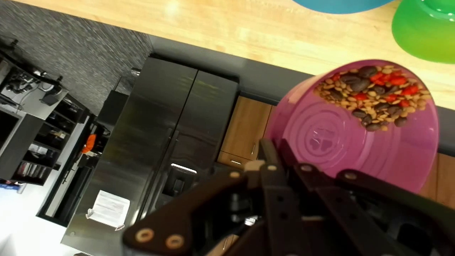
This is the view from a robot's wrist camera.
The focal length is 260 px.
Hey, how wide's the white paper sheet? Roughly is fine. 0.27 meters
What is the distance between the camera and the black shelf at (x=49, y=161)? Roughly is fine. 5.39 meters
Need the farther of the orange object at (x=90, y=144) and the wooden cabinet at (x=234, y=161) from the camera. The orange object
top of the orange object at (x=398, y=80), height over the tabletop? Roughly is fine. 0.12 meters
